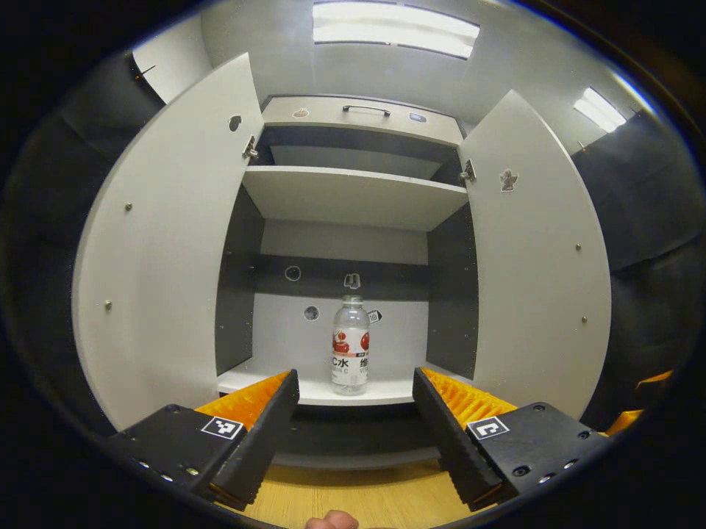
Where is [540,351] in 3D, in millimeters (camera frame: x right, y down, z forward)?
(252, 132, 221)

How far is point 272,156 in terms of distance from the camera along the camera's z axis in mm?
556

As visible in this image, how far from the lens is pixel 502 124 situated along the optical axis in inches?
11.41

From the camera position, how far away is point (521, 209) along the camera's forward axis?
0.28 meters

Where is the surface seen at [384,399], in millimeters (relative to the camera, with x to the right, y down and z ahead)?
(51, 257, 332)

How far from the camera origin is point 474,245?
0.42 metres

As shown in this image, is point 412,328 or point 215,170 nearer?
point 215,170

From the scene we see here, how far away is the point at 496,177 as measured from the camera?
0.34 metres

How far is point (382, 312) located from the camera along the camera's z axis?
0.61 m

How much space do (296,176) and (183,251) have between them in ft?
0.90

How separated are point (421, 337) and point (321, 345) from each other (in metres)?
0.28

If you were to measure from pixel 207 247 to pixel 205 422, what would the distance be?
0.956ft

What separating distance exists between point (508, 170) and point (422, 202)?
0.22m

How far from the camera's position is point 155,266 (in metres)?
0.17

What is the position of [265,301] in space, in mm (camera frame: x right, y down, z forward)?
(-228, 109, 577)

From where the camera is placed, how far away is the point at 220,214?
32.1 centimetres

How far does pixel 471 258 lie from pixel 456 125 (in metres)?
0.41

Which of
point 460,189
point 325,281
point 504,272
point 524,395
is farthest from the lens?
point 325,281

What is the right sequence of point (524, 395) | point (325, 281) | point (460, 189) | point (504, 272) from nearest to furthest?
1. point (524, 395)
2. point (504, 272)
3. point (460, 189)
4. point (325, 281)

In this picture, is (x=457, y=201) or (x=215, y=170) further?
(x=457, y=201)

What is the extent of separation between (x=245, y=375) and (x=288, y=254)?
36.1cm

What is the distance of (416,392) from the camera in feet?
0.45
